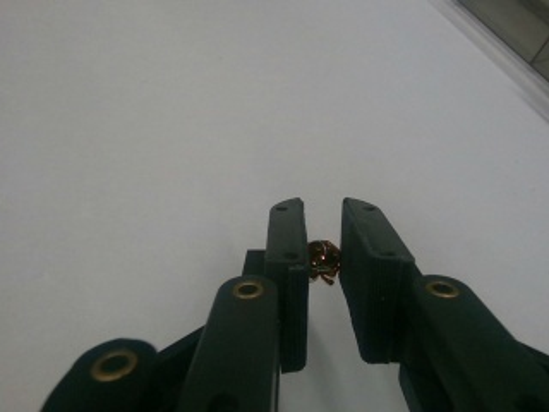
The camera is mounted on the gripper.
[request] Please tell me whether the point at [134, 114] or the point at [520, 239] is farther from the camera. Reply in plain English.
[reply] The point at [134, 114], it's more distant.
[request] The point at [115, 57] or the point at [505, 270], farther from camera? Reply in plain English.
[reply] The point at [115, 57], I'd say.
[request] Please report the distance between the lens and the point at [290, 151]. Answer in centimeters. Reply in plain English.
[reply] It's 16.2 cm away.
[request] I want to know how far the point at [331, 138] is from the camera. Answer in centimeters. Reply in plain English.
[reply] The point at [331, 138] sits about 16.8 cm away.
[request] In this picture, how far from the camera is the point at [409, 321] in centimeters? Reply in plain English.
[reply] 6.8 cm or so.
